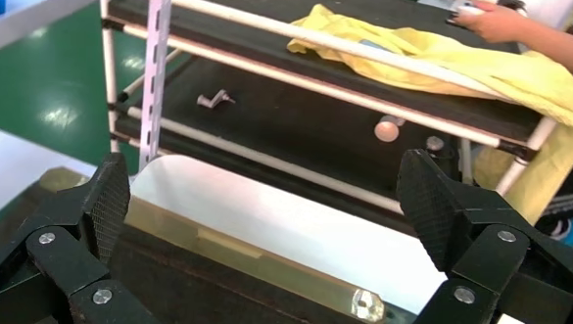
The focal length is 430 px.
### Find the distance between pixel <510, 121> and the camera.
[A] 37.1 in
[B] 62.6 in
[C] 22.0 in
[A]

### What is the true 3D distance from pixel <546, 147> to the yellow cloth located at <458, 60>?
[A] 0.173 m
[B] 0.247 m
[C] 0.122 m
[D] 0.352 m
[B]

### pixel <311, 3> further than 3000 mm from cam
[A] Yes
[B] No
[B]

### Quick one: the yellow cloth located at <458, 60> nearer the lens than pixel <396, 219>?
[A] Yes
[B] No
[A]

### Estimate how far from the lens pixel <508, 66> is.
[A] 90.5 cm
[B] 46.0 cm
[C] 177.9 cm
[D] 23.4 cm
[A]

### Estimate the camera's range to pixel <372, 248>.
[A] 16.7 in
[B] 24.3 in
[B]

